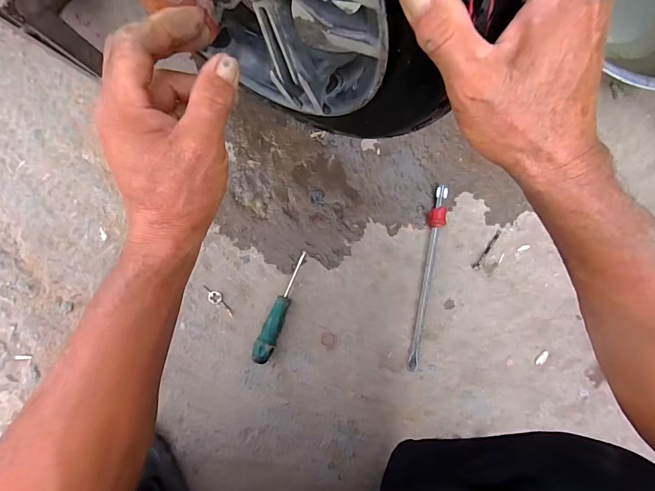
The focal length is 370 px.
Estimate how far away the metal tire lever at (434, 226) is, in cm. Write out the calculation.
Edges: (441, 185), (416, 369)
Real size across the view: about 27.1 cm
Size in the image = sqrt((441 - 416)^2 + (369 - 185)^2) = 186 px
Depth = focal length * real size / size in the image = 370 * 27.1 / 186 = 53.9 cm
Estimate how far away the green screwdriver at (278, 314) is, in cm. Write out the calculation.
Edges: (306, 251), (254, 362)
Real size across the view: about 17.3 cm
Size in the image = sqrt((306 - 254)^2 + (362 - 251)^2) = 123 px
Depth = focal length * real size / size in the image = 370 * 17.3 / 123 = 52.0 cm
